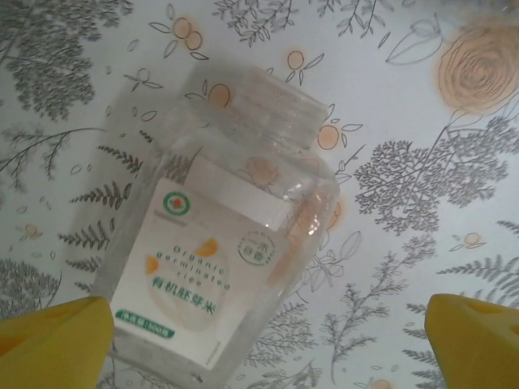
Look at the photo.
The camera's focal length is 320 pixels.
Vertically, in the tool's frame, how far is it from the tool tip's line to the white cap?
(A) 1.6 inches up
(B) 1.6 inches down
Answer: A
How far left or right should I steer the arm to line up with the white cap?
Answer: 0.2 inches right
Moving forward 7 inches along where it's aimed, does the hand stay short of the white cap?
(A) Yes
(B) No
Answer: B
